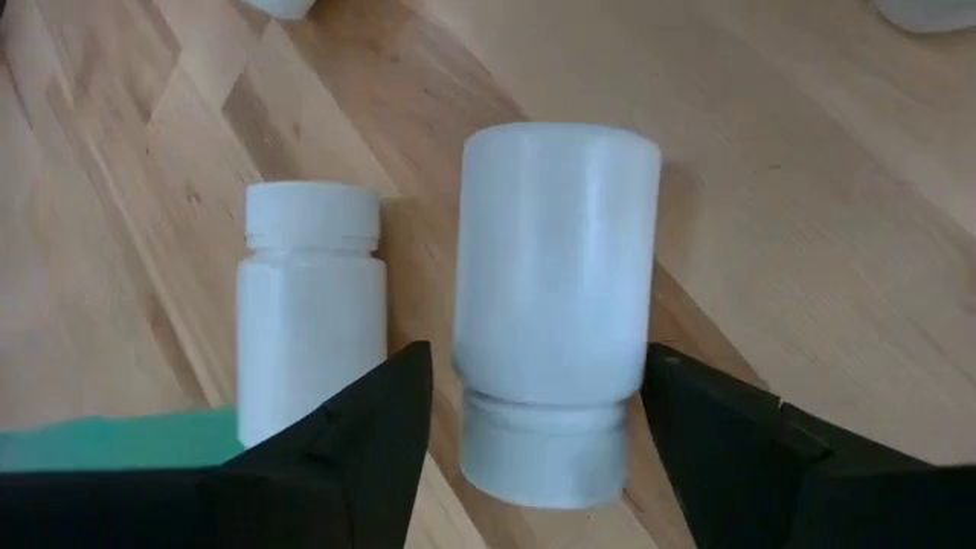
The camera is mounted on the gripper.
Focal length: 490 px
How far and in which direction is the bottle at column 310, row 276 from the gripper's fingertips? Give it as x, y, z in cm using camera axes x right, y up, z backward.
(-5.7, 1.8, -1.4)

